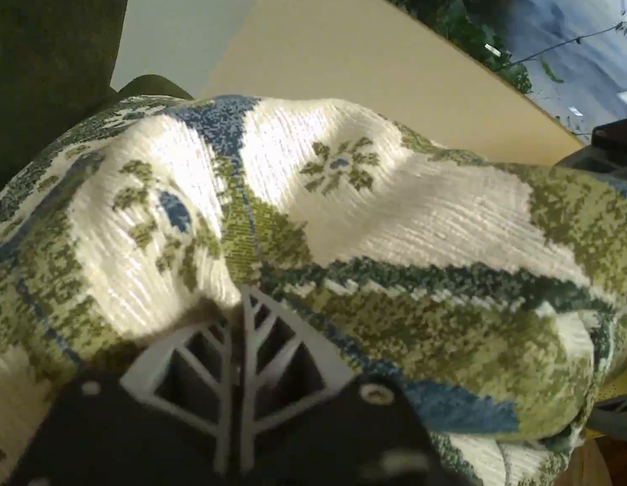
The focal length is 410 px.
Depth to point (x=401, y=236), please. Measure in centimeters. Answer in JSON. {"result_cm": 12.8}
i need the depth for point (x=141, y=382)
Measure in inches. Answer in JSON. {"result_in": 3.1}
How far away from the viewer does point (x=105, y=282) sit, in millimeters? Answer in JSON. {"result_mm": 93}
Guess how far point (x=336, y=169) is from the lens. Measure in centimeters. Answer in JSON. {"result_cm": 14.5}
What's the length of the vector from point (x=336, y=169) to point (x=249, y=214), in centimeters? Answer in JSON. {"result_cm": 3.6}
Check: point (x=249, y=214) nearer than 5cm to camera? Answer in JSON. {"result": false}
